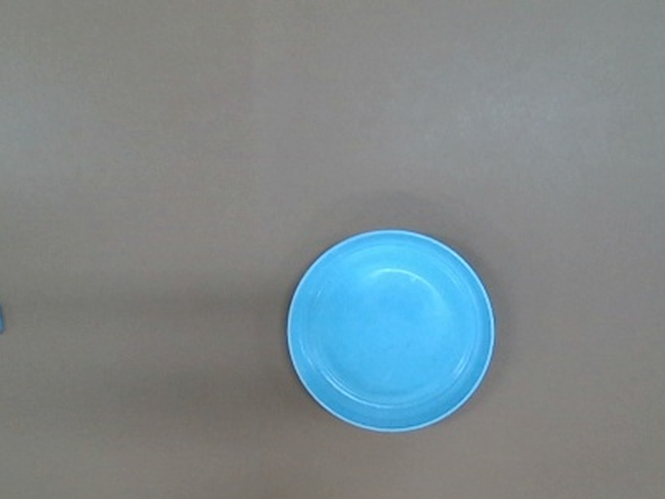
| the blue plate measured width | 19.8 cm. |
| the blue plate distance to camera | 63.1 cm. |
